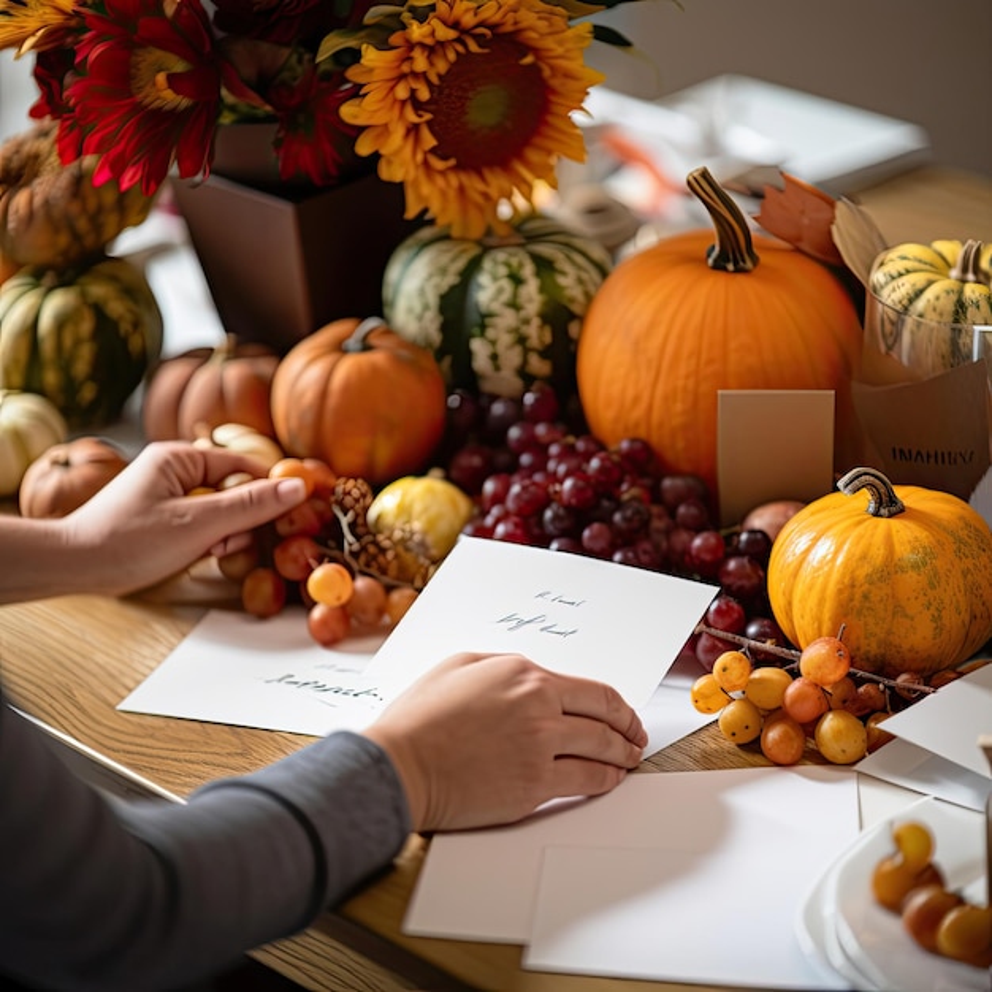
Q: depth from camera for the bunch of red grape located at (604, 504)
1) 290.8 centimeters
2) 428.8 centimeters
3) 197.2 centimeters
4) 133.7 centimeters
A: 4) 133.7 centimeters
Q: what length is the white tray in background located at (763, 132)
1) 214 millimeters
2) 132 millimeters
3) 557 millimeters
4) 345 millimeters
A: 4) 345 millimeters
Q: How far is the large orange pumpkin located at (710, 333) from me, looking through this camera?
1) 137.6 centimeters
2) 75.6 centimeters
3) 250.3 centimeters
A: 1) 137.6 centimeters
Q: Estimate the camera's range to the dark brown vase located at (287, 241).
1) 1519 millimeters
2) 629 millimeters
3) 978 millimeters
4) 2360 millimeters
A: 1) 1519 millimeters
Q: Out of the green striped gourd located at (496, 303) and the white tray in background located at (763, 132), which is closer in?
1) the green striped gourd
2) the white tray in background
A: 1) the green striped gourd
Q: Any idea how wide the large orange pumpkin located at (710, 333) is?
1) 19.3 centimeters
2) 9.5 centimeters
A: 1) 19.3 centimeters
